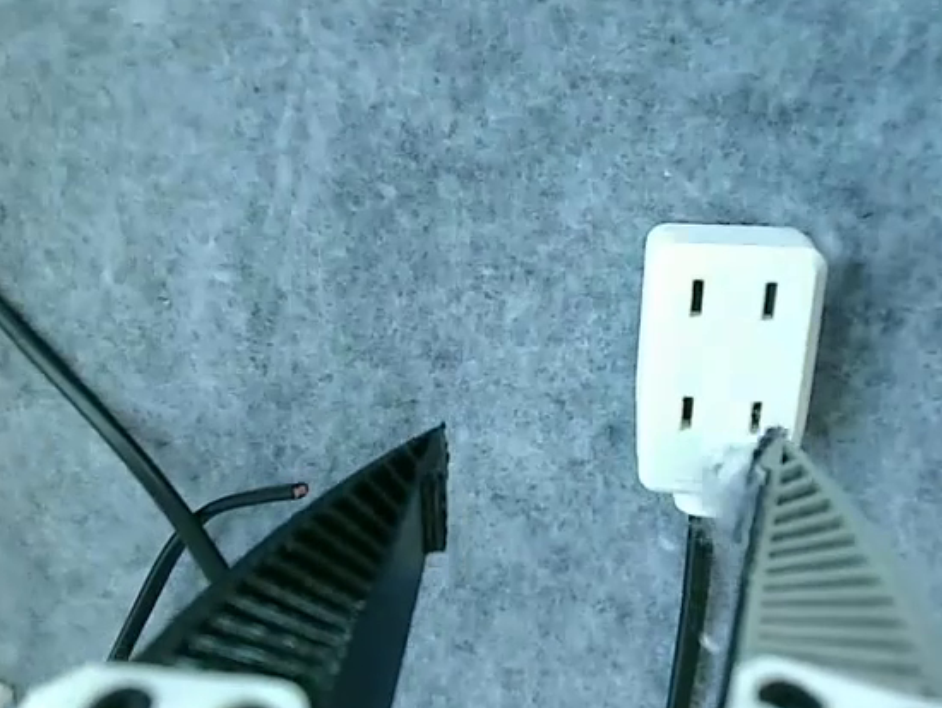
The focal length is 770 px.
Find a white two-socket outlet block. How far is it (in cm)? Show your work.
Location: (732, 294)
Edges: (637, 363), (813, 376)
Apparent size = √((813 − 637)² + (376 − 363)²) = 176 px
True size ≈ 3.0 cm
Distance = focal length × true size ÷ apparent size = 770 × 3.0 ÷ 176 = 13.1 cm
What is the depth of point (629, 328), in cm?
15.8
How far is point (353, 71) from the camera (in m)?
0.155
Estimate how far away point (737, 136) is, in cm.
14.3
